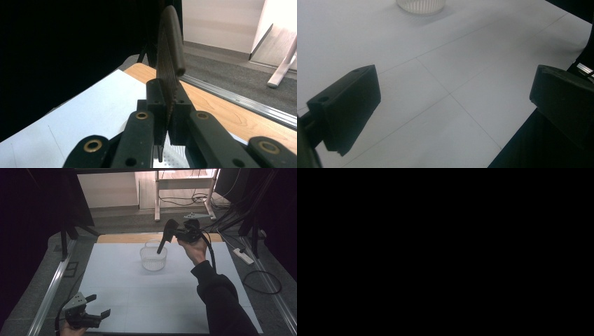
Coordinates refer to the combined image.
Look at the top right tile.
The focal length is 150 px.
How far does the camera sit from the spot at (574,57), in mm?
367 mm
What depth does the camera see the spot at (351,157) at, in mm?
171 mm
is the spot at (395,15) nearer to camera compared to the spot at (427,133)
No
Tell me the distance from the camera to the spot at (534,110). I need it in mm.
254 mm
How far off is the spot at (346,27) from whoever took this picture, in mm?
287 mm
